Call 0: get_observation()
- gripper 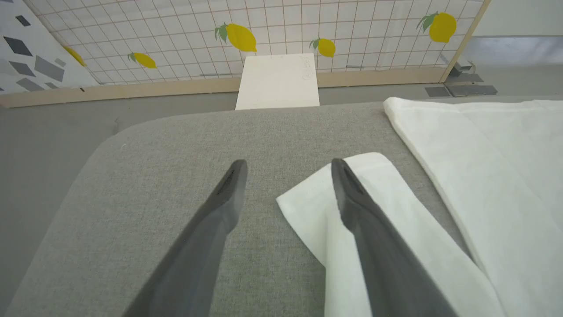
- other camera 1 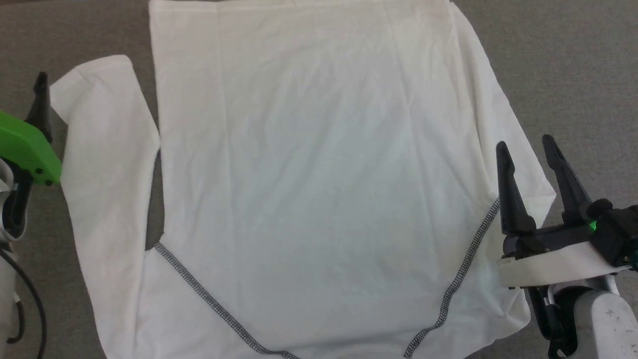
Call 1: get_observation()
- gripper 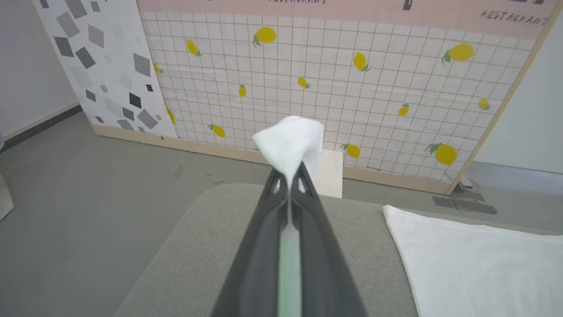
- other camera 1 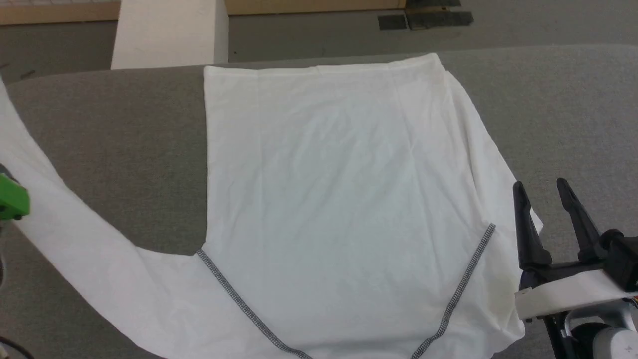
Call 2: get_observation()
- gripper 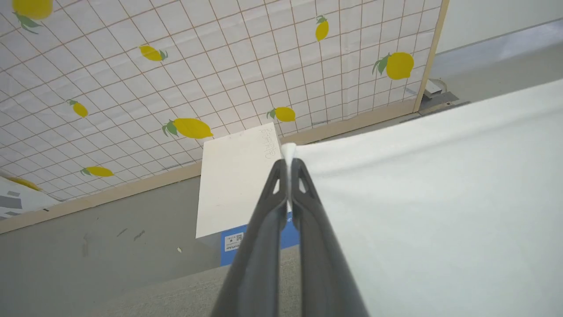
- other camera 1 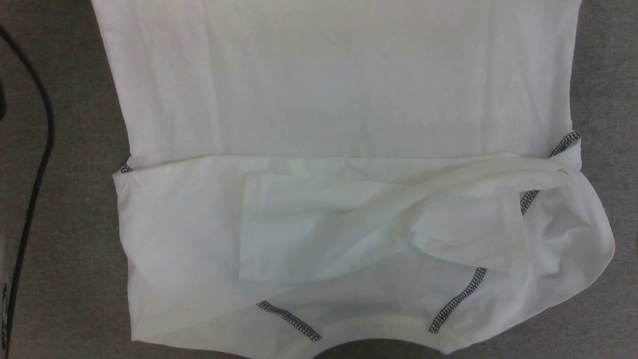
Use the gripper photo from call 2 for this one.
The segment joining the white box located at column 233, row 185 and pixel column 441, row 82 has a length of 84.2cm.
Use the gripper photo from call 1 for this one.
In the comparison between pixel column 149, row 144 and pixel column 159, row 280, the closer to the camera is pixel column 159, row 280.
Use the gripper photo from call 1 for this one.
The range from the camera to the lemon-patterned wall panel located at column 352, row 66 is 71.4cm.
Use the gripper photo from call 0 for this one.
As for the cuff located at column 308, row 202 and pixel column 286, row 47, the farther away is pixel column 286, row 47.
